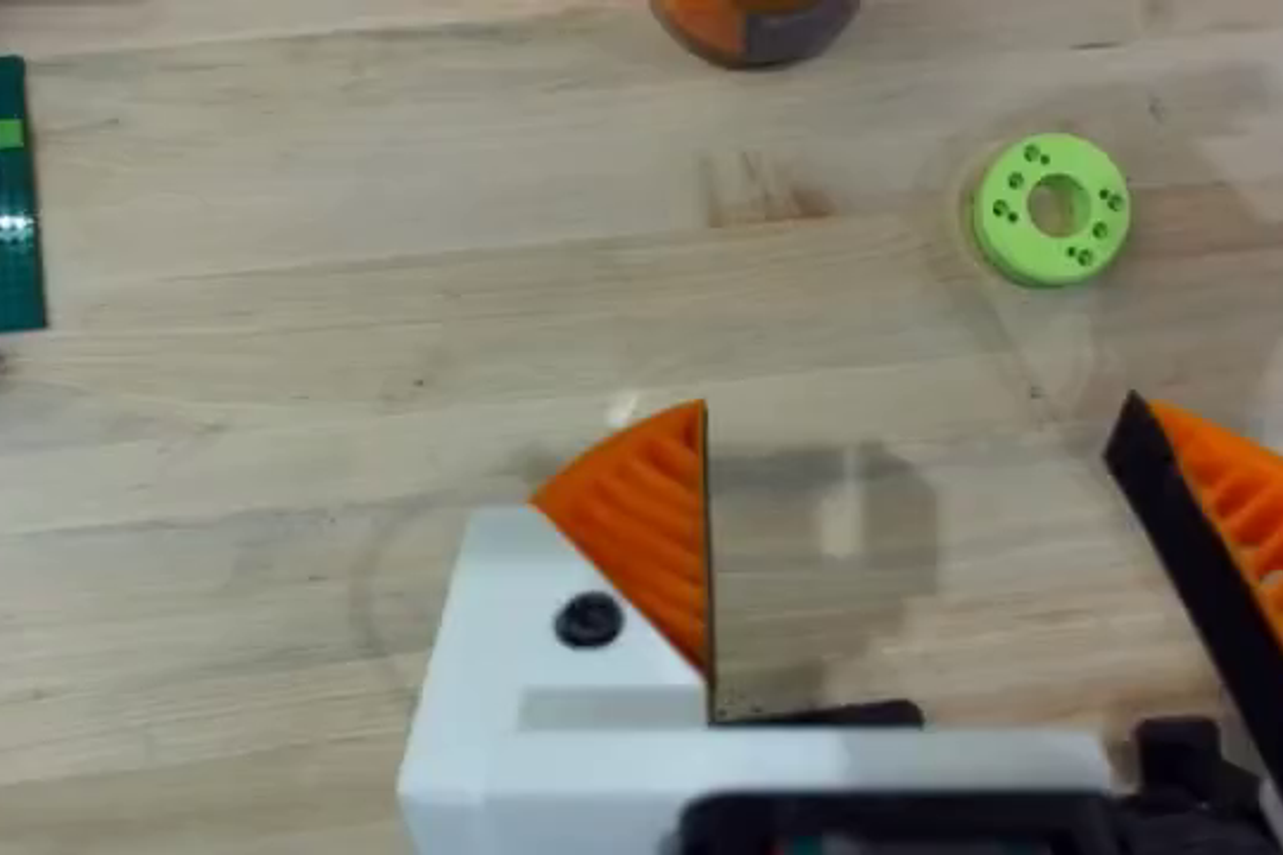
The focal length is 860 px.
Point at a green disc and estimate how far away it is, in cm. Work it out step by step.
Location: (1053, 165)
Endpoints: (972, 210), (1129, 210)
Span in the image = 1129 - 972 = 157 px
Real span ≈ 9.4 cm
Distance from the camera = focal length × real span / span in the image = 860 × 9.4 / 157 = 51.5 cm
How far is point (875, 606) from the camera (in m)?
0.503
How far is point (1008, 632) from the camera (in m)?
0.505
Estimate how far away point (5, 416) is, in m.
0.483
